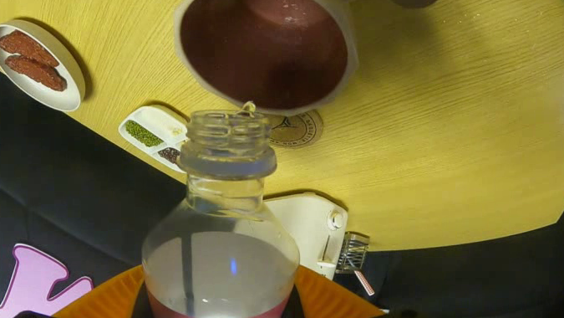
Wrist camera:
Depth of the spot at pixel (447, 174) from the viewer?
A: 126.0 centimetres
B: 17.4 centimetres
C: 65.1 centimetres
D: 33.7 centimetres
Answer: D
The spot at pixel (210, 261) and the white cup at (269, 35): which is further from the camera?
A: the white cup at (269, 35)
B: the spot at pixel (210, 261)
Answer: A
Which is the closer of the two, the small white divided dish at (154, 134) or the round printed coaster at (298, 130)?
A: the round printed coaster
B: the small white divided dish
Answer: A
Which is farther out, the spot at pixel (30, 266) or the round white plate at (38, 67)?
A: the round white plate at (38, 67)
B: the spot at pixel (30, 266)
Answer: B
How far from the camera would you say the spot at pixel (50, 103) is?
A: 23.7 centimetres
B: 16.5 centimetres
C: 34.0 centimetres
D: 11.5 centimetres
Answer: C
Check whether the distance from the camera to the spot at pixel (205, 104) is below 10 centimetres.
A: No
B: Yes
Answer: A
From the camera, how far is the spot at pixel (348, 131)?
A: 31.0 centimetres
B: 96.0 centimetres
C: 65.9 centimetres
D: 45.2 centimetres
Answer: A
